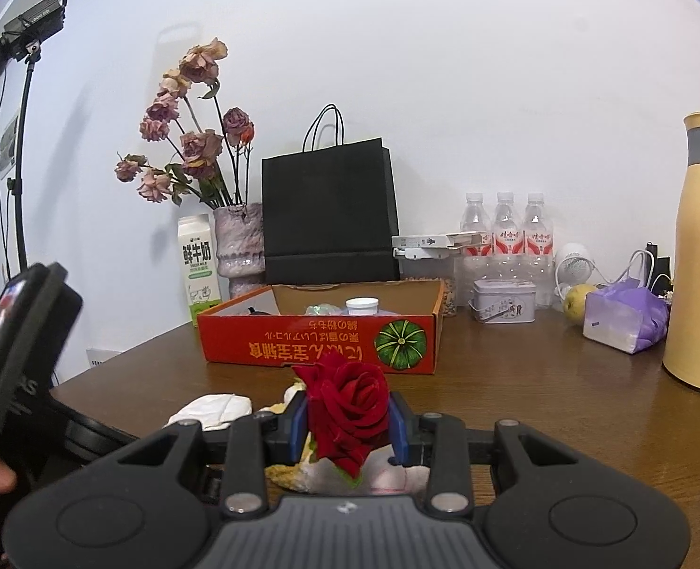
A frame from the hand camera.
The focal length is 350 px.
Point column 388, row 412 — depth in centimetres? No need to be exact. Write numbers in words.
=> thirteen centimetres
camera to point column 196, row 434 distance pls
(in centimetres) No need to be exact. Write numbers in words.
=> eight centimetres
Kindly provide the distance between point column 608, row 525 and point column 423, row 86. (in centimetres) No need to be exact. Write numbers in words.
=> seventy-seven centimetres
